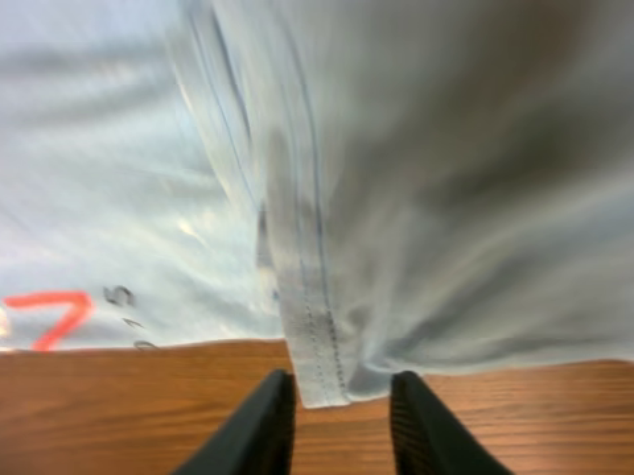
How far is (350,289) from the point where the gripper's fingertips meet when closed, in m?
0.075

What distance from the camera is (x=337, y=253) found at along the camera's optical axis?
161 mm

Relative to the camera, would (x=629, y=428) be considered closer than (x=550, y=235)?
No

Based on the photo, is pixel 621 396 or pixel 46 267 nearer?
pixel 621 396

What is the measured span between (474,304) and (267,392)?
0.105m

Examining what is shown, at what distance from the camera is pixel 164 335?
22.0 centimetres

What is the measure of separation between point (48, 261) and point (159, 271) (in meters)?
0.057

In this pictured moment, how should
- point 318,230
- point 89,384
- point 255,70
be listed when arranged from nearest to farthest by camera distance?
point 255,70 → point 318,230 → point 89,384

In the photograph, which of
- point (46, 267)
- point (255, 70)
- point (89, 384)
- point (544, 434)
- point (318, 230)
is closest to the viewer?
point (255, 70)

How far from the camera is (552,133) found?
12.2 centimetres

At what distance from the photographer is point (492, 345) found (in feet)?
0.547

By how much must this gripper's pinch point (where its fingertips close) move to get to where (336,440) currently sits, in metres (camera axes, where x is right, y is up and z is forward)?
(0.005, -0.074, 0.134)

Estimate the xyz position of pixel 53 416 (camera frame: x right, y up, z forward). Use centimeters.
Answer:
(-18.1, -12.3, 30.3)

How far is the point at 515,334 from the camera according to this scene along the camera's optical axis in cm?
16.1

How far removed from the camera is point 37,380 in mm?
282

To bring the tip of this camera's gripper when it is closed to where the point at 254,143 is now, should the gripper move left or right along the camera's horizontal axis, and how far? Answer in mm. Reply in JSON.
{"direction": "left", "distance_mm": 26}

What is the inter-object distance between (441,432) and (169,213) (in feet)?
0.462

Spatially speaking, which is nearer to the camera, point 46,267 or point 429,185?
point 429,185

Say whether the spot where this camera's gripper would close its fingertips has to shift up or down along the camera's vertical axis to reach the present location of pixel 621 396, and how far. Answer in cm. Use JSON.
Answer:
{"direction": "down", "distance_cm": 2.9}

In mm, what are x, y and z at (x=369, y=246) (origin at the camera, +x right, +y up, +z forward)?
(19, -3, 156)

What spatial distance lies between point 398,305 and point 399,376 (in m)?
0.083

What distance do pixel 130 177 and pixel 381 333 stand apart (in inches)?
4.63

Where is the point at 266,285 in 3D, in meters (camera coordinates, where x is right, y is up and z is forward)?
(-0.021, -0.020, 0.182)

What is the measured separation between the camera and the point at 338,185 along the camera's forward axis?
14.7 centimetres

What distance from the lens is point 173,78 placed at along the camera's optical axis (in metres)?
0.141

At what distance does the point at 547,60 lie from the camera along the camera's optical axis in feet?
0.363

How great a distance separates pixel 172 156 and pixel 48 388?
21.4 cm
